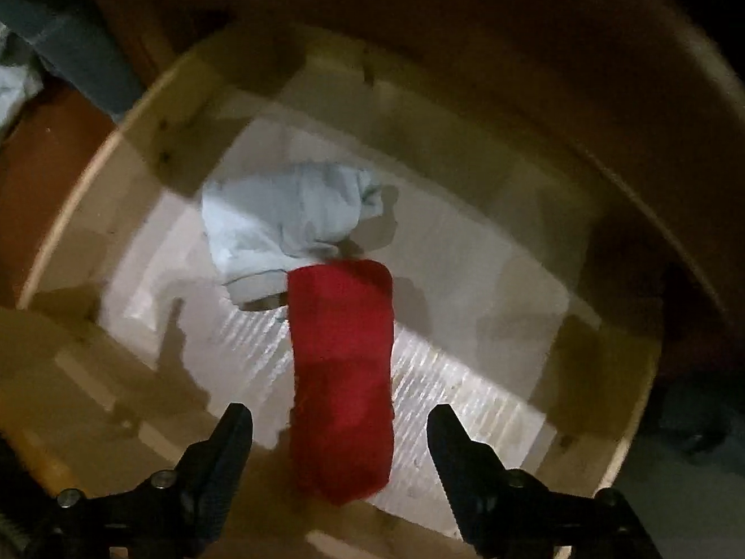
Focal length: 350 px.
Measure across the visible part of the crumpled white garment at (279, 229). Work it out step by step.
Real span ≈ 10.7 cm
Edges: (208, 246), (383, 205)
Span in the image = √((383 − 208)² + (246 − 205)²) = 180 px
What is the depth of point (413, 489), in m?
0.203
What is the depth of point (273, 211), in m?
0.177
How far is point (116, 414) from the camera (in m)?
0.140
